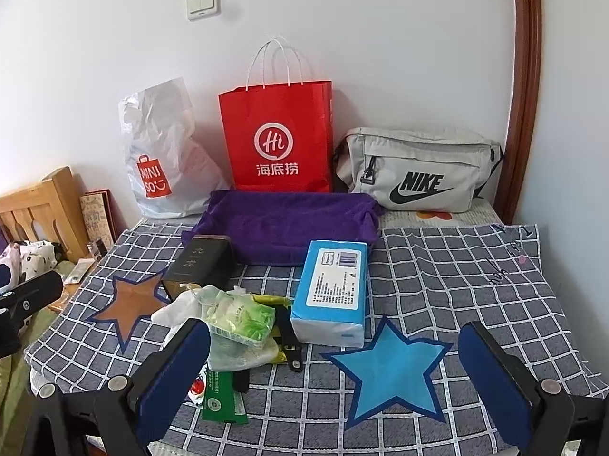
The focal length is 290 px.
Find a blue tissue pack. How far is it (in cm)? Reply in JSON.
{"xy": [329, 303], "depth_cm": 35.8}
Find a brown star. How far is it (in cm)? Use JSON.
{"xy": [134, 301], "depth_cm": 42.1}
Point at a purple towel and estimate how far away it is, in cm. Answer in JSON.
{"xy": [271, 228], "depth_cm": 59.2}
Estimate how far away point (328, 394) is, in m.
0.31
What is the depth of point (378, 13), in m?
0.53
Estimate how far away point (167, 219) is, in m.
0.64
